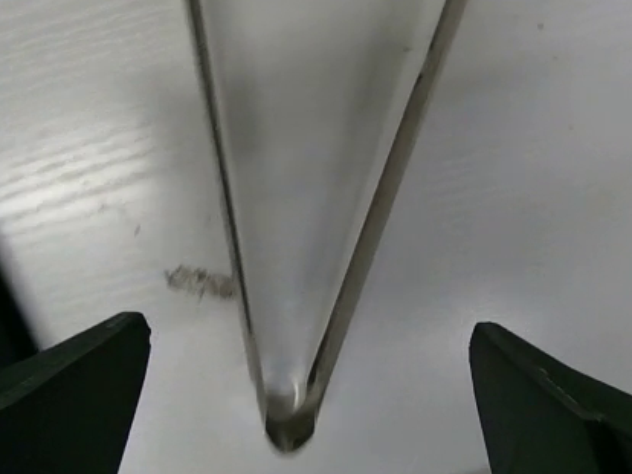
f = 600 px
**What depth would a depth sensor at the camera report for the point at (521, 363)? Answer in a sentence.**
I'd estimate 0.110 meters.

**Please tell me the depth of the point at (480, 12) as seen from the camera. Tell me briefly.**
Close to 0.221 meters.

**The point at (480, 12) to the point at (521, 363), how far? Tell me briefly.**
About 0.154 meters.

**Camera-to-point at (609, 263) range? Answer in a sentence.**
That's 0.251 meters.

**Would you say the point at (567, 444) or the point at (487, 256) is farther from the camera? Answer in a sentence.**
The farther one is the point at (487, 256).

